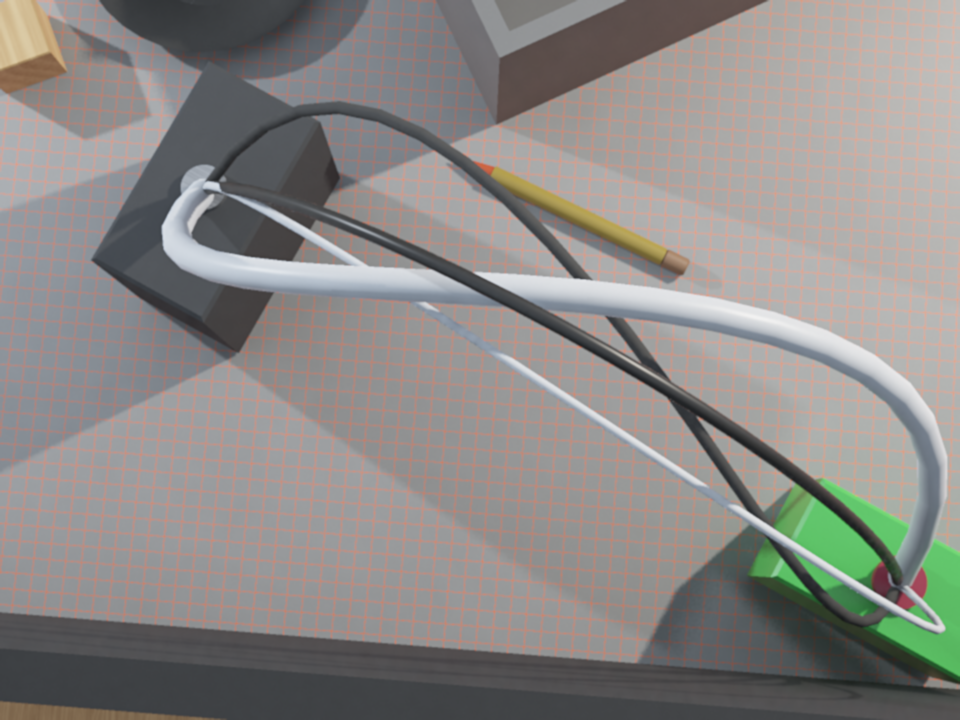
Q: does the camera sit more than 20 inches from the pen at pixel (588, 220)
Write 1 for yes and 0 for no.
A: 1
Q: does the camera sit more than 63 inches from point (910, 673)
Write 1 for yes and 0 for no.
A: 0
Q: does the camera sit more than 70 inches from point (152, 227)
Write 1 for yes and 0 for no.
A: 0
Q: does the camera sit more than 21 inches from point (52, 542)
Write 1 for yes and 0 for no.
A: 1
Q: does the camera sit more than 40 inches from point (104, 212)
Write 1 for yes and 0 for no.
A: 0
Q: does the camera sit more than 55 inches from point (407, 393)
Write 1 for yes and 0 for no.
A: 0
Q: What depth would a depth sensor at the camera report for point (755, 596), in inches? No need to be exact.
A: around 34 inches
